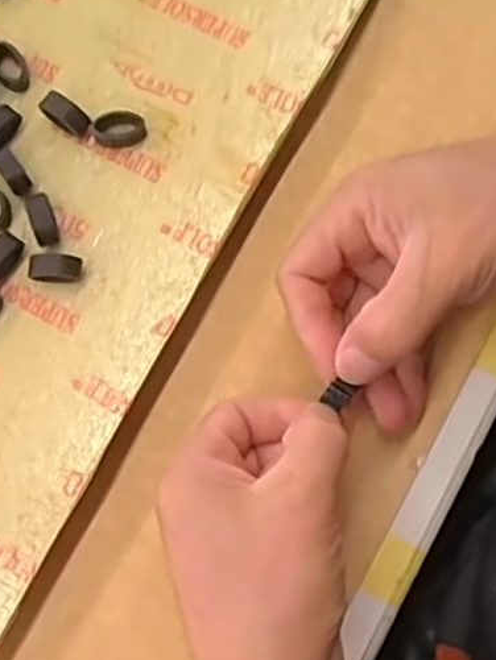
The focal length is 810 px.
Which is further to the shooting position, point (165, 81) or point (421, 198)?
point (165, 81)

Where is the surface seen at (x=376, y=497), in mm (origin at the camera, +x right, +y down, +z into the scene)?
(52, 68, 335)

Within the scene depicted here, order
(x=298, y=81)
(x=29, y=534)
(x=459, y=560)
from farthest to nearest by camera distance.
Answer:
1. (x=459, y=560)
2. (x=298, y=81)
3. (x=29, y=534)

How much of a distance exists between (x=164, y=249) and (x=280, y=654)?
164 mm

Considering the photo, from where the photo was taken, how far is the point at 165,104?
1.144 feet

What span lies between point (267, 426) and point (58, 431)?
8.3cm

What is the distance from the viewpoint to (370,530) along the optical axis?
0.333 m

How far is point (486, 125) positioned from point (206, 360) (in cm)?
16.5

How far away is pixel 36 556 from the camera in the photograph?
30.9 cm

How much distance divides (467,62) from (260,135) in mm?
105

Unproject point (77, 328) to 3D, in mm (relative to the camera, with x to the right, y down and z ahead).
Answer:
(-70, -1, 326)

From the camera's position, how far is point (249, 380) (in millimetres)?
341

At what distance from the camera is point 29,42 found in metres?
0.352

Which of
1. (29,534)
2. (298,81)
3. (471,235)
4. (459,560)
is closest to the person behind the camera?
(471,235)

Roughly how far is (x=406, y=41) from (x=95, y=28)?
0.142 meters

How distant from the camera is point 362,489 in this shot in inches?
13.27

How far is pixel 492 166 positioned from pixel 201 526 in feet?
0.509

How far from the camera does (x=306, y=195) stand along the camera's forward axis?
1.185ft

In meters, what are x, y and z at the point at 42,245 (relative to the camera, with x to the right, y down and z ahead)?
(-0.084, -0.035, 0.325)

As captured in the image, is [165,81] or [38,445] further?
[165,81]

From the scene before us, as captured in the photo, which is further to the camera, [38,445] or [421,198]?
[38,445]

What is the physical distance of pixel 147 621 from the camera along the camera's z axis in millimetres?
323

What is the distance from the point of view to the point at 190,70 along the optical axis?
35.3 cm
